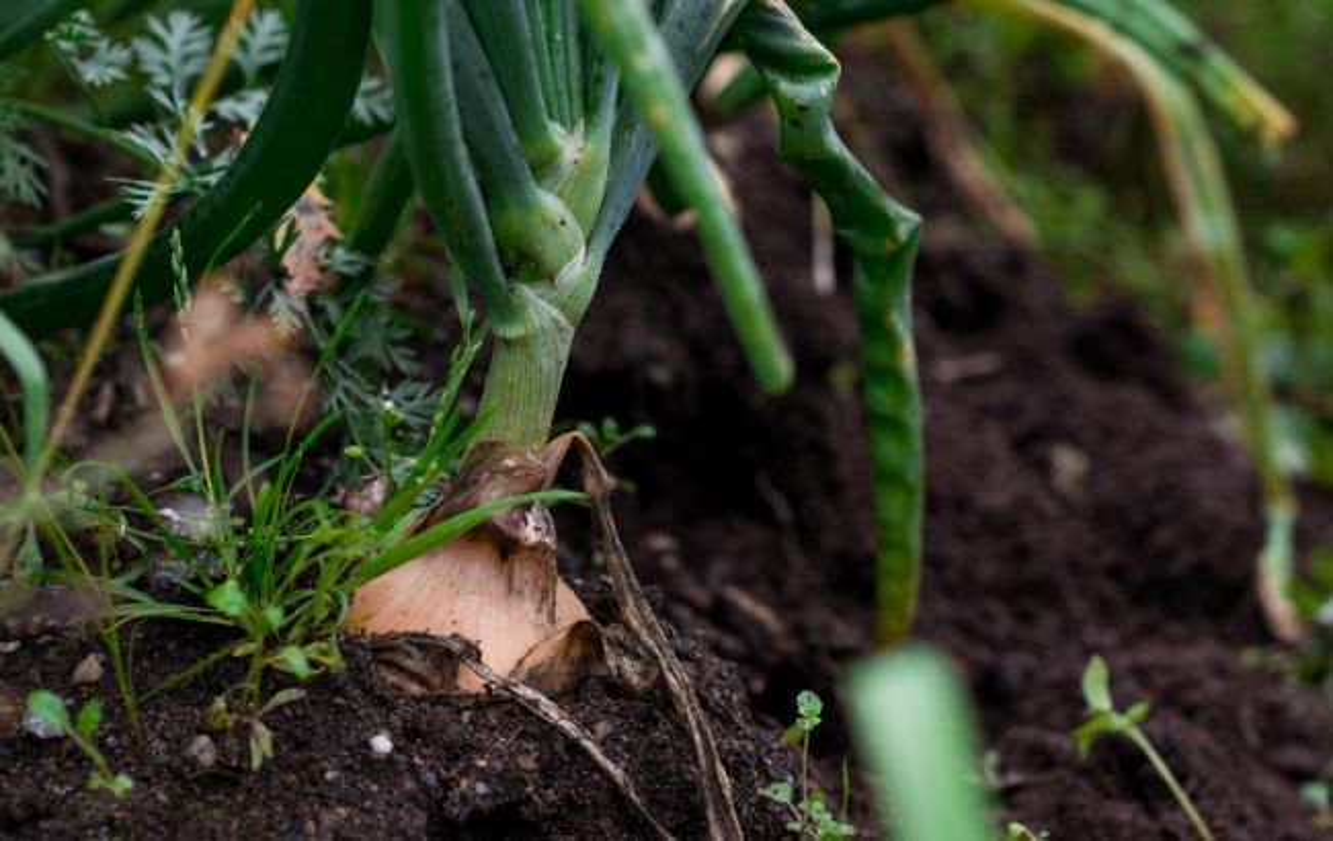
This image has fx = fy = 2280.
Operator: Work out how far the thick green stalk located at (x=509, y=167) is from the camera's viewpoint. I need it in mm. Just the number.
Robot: 654
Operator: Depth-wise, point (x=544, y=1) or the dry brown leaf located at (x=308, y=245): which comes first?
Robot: point (x=544, y=1)
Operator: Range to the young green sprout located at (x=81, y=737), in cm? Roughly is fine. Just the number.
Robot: 62
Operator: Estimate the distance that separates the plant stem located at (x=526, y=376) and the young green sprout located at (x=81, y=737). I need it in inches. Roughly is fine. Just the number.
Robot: 7
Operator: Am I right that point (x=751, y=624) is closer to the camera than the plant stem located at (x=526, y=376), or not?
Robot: No
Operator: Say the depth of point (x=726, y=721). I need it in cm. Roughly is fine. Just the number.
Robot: 72
